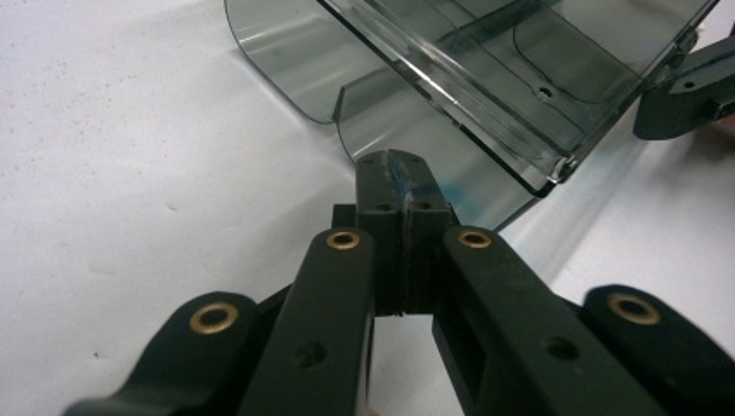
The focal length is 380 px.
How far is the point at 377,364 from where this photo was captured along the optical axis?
0.339ft

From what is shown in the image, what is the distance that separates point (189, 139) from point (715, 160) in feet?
0.820

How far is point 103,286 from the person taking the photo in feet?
0.310

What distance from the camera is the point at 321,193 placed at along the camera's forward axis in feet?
0.407

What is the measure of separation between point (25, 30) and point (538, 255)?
0.191 m

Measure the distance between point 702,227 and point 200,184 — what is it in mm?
208

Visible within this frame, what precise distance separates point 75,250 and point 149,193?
2.3cm

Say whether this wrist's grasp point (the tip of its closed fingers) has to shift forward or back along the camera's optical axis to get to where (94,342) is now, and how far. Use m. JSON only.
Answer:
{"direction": "back", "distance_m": 0.019}

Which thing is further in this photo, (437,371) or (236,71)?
(236,71)

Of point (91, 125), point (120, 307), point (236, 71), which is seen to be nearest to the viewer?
point (120, 307)

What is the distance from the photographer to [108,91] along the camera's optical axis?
121 millimetres

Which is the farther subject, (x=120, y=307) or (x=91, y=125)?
(x=91, y=125)

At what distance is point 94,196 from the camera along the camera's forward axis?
0.104 metres

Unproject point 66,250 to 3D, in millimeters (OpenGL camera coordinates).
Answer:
(-78, -11, -96)

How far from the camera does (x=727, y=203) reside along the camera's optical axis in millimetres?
180

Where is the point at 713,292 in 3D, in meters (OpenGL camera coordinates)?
(0.139, -0.034, -0.150)

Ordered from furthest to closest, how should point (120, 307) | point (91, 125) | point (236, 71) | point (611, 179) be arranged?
point (611, 179) → point (236, 71) → point (91, 125) → point (120, 307)

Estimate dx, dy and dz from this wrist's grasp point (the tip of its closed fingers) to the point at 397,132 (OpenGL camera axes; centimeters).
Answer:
(0.7, 2.4, -3.6)

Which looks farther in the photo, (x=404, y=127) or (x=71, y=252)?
(x=404, y=127)

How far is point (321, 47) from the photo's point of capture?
0.518 ft

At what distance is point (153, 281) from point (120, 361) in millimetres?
20

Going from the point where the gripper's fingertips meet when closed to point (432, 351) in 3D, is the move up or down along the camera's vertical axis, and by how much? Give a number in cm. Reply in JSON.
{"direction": "down", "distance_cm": 4.6}

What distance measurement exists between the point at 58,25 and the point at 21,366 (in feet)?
0.369

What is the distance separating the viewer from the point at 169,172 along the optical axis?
114 millimetres

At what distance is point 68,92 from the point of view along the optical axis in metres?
0.117

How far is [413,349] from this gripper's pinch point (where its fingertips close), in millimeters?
46

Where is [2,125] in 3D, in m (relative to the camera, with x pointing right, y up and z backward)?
(-0.105, 0.024, -0.107)
